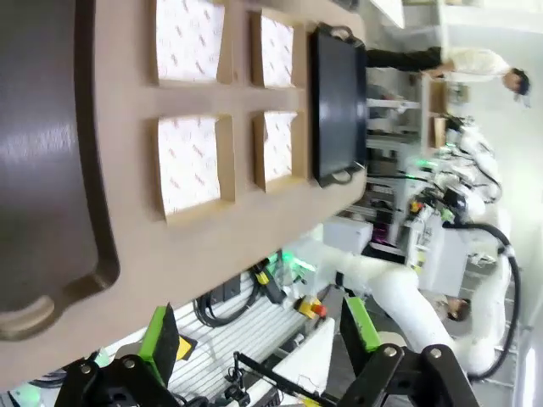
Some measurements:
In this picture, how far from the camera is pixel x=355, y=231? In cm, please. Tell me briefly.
About 225.7 centimetres.

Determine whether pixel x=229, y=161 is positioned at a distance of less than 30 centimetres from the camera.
nope

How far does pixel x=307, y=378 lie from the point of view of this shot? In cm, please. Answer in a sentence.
It's 120.2 centimetres away.

